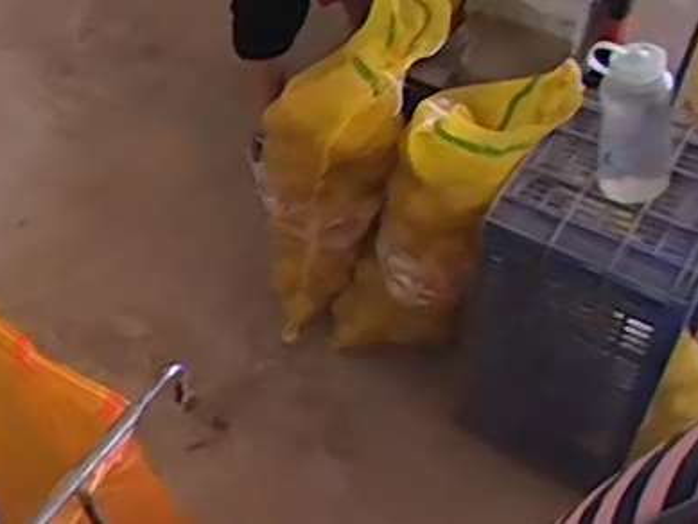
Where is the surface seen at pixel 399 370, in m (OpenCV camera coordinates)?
(0.080, 0.172, 1.589)

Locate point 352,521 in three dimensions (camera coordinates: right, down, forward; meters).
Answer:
(0.005, 0.399, 1.541)

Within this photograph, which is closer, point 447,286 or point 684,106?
point 447,286

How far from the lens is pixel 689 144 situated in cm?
141.3

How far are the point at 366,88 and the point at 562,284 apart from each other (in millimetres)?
353

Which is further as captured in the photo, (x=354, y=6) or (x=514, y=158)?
(x=354, y=6)

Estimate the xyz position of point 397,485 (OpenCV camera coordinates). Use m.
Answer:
(0.076, 0.352, 1.576)

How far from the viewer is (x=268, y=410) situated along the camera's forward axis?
1.583 m

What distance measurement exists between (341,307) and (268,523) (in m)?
0.347

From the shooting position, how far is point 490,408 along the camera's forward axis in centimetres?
151.7

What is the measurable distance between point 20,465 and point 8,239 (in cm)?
75.4

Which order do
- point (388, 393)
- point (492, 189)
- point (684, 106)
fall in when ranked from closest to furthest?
point (492, 189), point (388, 393), point (684, 106)

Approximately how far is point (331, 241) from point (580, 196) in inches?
16.29

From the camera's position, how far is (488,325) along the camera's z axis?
1.444m

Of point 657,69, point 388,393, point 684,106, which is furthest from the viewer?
point 684,106

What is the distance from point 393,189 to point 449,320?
222 millimetres

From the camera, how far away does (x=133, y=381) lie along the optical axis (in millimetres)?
1751

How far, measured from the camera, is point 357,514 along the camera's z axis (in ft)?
5.082

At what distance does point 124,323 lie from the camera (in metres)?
1.752

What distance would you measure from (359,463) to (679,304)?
573 millimetres

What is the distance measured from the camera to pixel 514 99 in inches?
56.32

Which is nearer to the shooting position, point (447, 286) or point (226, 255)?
point (447, 286)

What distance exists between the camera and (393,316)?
1.554m
